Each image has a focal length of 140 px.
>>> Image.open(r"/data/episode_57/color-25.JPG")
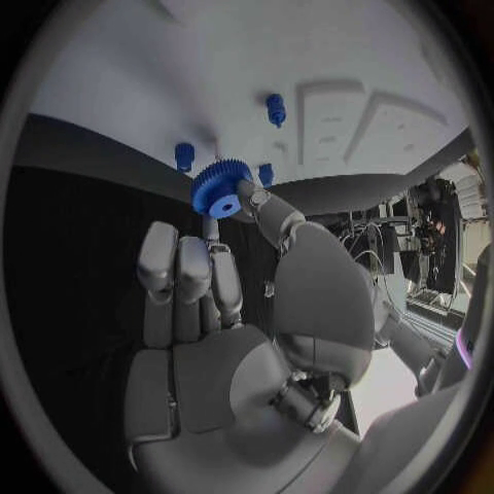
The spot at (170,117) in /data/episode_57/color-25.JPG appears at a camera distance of 9.0 centimeters.
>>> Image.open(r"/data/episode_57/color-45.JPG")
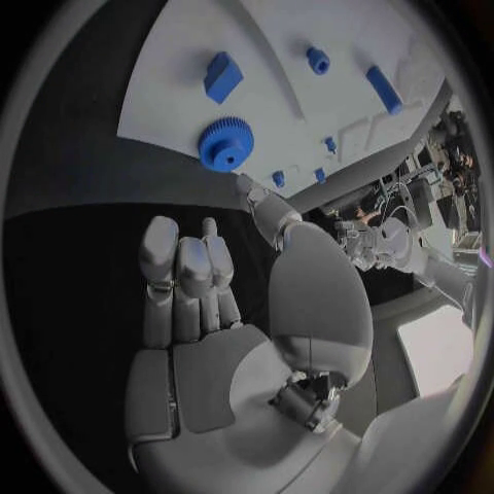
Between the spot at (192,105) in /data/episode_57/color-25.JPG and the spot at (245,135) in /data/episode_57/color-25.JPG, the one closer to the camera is the spot at (192,105) in /data/episode_57/color-25.JPG.
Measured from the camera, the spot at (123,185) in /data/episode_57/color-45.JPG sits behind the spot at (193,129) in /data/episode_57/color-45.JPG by 2.4 centimeters.
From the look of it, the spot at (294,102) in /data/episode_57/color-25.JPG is 8.6 centimeters from the camera.
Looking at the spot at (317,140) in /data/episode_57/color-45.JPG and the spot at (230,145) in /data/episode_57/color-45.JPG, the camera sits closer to the spot at (230,145) in /data/episode_57/color-45.JPG.
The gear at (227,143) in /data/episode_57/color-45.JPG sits 11.9 centimeters from the camera.
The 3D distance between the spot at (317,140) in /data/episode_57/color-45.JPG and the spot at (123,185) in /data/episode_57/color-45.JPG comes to 27.6 centimeters.
